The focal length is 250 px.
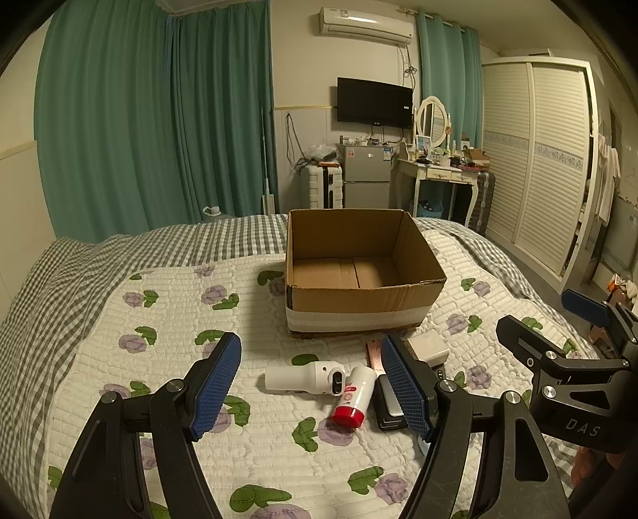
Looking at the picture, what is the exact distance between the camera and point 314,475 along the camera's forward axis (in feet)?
0.602

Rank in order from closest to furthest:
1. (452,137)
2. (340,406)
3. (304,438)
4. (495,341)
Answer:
1. (304,438)
2. (340,406)
3. (495,341)
4. (452,137)

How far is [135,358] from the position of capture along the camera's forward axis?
267 millimetres

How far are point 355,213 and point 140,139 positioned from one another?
162.9cm

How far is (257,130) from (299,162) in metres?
0.502

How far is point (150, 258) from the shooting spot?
1.549ft

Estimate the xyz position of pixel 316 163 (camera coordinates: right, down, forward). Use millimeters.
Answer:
(53, -873, 1812)

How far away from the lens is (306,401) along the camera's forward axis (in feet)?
0.898

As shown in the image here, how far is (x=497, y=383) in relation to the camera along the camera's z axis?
0.815ft

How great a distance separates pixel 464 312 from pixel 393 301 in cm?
18.7

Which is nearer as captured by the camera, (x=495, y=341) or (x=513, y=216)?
(x=495, y=341)

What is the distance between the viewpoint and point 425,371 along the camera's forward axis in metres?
0.085

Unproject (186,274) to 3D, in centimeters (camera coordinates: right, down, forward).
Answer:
(-24.4, 0.2, 44.4)

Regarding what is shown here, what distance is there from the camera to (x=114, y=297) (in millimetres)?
342

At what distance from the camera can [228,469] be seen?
0.174m

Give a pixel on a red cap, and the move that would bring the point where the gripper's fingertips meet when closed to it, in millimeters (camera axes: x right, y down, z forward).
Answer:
[348, 417], offset (44, 125, 108)

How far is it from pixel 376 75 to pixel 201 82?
1604 mm

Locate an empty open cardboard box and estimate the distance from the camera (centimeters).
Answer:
[361,276], 45.3 centimeters

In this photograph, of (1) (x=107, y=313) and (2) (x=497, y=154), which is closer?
(1) (x=107, y=313)
